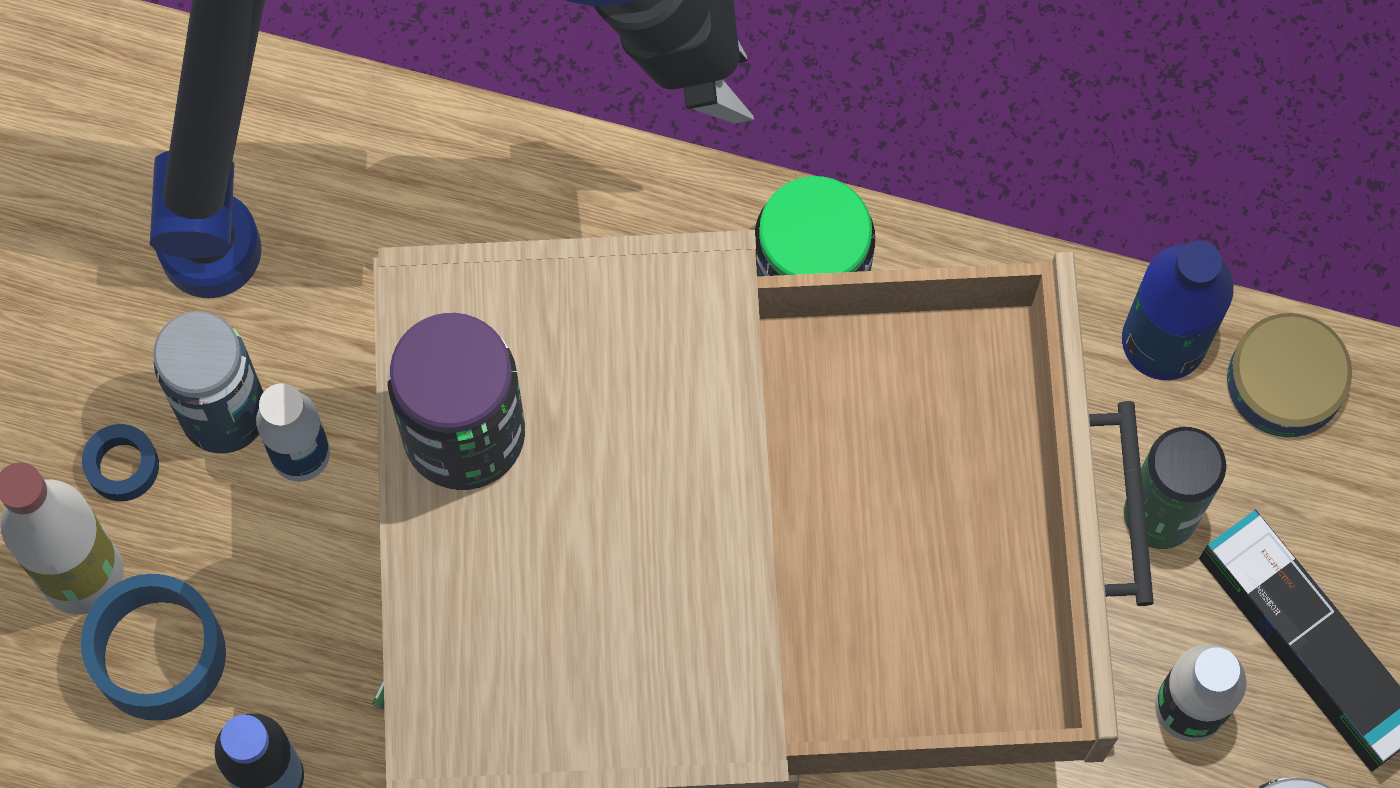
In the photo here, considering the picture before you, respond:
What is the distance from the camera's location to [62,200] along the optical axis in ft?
7.92

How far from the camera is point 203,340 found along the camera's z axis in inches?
87.83

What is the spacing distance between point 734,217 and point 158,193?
420 millimetres

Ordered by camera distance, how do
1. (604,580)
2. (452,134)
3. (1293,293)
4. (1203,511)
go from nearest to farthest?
(604,580)
(1203,511)
(452,134)
(1293,293)

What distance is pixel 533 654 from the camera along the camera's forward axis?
2014 mm

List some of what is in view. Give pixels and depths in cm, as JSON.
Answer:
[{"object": "box", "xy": [1309, 636], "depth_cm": 228.3}]

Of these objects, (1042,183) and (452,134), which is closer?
(452,134)

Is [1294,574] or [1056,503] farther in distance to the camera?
[1294,574]

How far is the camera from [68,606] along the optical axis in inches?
90.57

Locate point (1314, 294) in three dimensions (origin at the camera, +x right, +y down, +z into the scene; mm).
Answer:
(605, -98, 3246)

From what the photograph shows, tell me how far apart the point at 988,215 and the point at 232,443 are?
1140 millimetres

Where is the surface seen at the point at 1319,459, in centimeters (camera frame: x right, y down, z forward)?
(44.4, 4.7, 236.2)

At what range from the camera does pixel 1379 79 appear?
10.875 ft

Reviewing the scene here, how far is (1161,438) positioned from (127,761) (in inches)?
29.43

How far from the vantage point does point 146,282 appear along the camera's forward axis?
239.7 centimetres

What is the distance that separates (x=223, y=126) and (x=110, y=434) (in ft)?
1.06

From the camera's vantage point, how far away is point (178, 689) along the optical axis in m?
2.26

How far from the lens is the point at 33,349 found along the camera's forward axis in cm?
238.1
